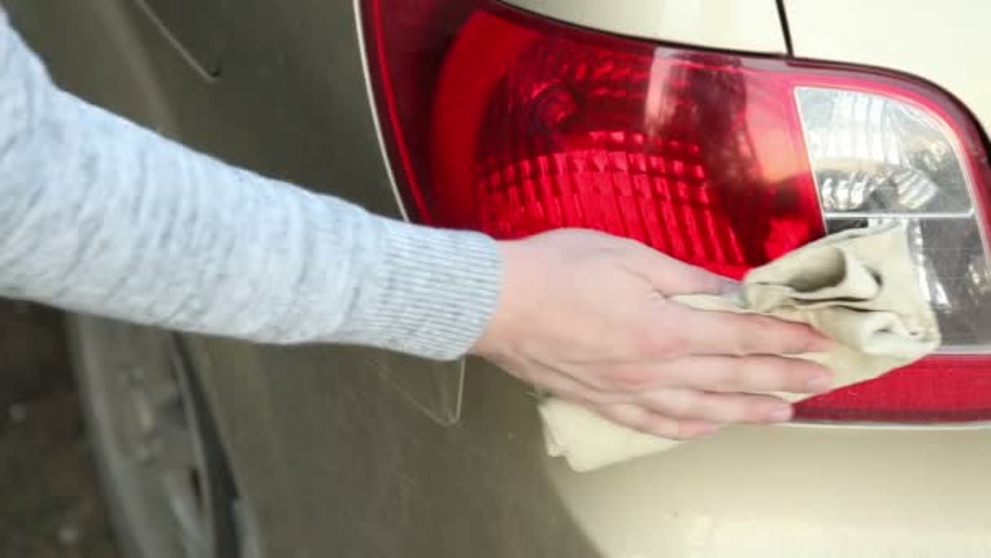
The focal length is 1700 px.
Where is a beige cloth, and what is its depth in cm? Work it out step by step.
Pixel: (804, 292)
Edges: (546, 446), (915, 273)
Apparent size = sqrt((915 - 546)^2 + (446 - 273)^2) = 408 px
Physical size: about 21.3 cm
Distance from the camera = focal length * physical size / apparent size = 1700 * 21.3 / 408 = 88.8 cm
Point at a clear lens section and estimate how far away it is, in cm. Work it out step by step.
Pixel: (880, 157)
Edges: (801, 115), (972, 204)
Apparent size = sqrt((972 - 801)^2 + (204 - 115)^2) = 193 px
Physical size: about 10.6 cm
Distance from the camera = focal length * physical size / apparent size = 1700 * 10.6 / 193 = 93.4 cm
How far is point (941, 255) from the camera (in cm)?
93.5
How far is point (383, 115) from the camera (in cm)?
105.5
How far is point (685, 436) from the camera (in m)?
0.960
